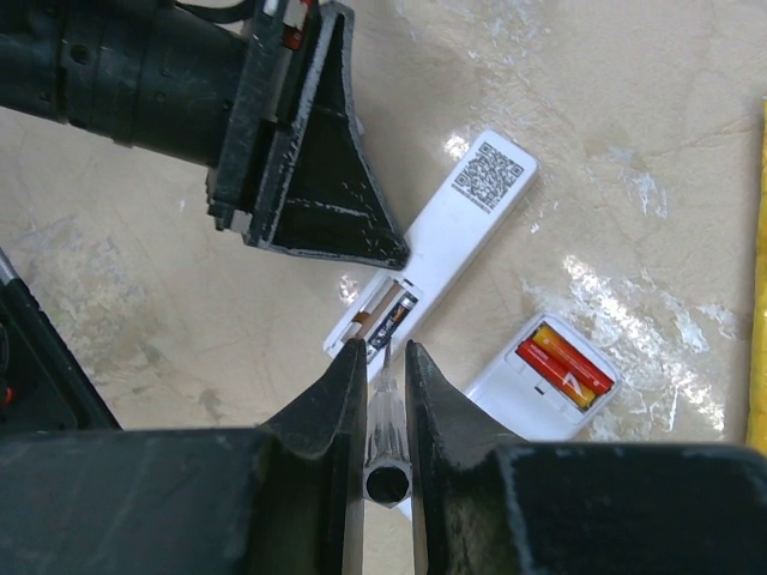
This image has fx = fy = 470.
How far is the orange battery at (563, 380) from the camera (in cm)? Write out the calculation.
Actual size ≈ 4.4 cm
Edge pixels: (520, 345), (591, 403)
Size in pixels = sqrt((591 - 520)^2 + (403 - 345)^2) = 92 px
Depth = focal length * actual size / size in pixels = 470 * 4.4 / 92 = 22.5 cm
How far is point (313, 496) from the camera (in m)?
0.049
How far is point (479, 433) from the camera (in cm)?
7.7
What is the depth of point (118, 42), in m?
0.161
